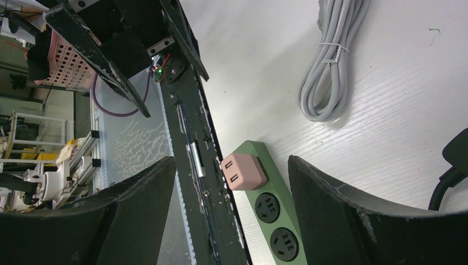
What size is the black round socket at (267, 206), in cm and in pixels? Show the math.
Real span ≈ 3.6 cm
Endpoints: (267, 192), (267, 222)
Span in the image = 222 − 192 = 30 px
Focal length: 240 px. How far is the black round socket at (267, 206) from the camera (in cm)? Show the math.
Distance = focal length × real span / span in the image = 240 × 3.6 / 30 = 28.8 cm
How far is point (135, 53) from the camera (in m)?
0.275
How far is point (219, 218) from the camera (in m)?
0.384
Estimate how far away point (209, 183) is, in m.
0.409
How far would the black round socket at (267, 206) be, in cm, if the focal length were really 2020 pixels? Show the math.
Distance = focal length × real span / span in the image = 2020 × 3.6 / 30 = 242.4 cm
